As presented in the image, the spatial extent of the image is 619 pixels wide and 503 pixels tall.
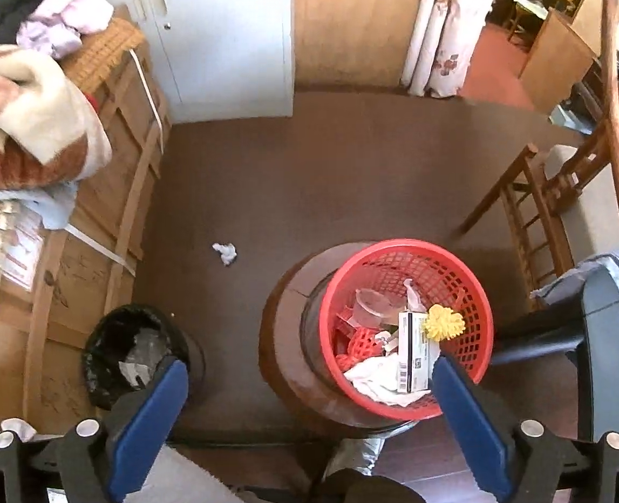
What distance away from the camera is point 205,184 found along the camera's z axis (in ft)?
3.638

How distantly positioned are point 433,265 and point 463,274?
4.3 cm

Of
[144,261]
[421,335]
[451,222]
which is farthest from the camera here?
[451,222]

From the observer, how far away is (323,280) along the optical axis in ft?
1.855

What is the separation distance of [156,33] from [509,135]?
1548mm

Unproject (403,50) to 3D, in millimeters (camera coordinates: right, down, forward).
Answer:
(441, -960, 1326)

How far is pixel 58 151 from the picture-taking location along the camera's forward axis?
39.9 centimetres

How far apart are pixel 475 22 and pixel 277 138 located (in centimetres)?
107.0

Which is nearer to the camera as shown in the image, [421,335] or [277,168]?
[421,335]

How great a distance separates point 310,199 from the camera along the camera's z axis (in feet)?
3.595

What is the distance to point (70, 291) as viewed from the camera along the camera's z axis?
600mm

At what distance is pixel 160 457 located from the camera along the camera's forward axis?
0.968 feet

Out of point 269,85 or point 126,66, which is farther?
point 269,85

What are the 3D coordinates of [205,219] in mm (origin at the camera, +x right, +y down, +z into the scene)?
(-341, -106, 1051)

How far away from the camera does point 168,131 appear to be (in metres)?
1.165

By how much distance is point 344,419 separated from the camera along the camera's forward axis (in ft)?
1.540

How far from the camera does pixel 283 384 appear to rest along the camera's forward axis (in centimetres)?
51.1

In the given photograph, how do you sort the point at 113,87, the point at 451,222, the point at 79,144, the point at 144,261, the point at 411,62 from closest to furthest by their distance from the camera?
the point at 79,144 < the point at 113,87 < the point at 144,261 < the point at 451,222 < the point at 411,62

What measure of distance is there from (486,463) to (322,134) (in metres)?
1.266

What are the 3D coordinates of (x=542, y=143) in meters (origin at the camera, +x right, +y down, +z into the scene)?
(1.191, -0.571, 1.339)

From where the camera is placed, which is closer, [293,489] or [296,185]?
[293,489]

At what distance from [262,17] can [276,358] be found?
0.963m

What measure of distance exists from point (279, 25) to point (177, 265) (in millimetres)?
832
